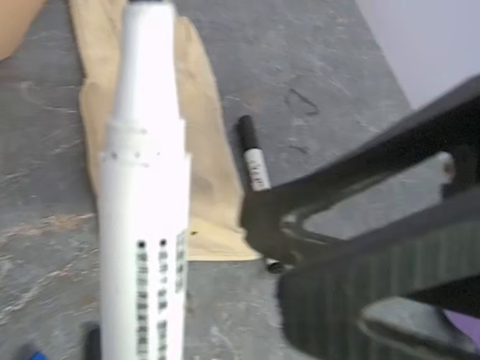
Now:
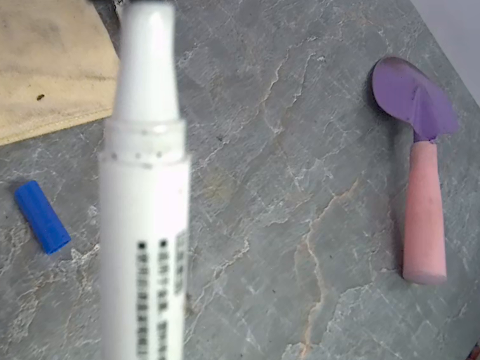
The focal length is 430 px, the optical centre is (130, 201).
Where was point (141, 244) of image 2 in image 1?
moved
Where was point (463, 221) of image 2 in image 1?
out of view
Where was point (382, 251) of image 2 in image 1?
out of view
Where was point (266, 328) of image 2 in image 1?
out of view
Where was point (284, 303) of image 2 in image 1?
out of view
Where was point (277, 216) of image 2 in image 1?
out of view
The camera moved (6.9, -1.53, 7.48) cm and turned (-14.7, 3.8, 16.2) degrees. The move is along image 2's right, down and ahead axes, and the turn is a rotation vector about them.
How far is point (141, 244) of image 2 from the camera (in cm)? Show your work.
In image 1: it moved, so can't triangulate
Estimated depth ≈ 6.2 cm
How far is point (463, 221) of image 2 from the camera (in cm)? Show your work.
In image 1: out of view, so can't triangulate
Estimated depth ≈ 36.3 cm
